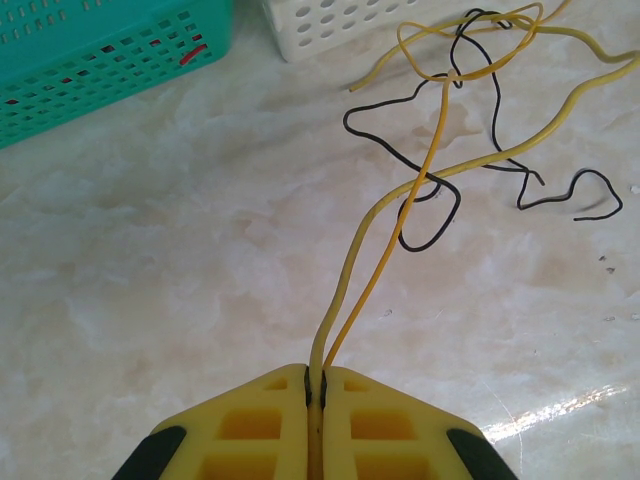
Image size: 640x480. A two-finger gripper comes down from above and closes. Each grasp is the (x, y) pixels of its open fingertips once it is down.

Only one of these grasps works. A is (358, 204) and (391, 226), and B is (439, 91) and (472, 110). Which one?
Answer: A

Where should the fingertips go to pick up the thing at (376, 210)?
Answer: [[352, 187], [432, 225]]

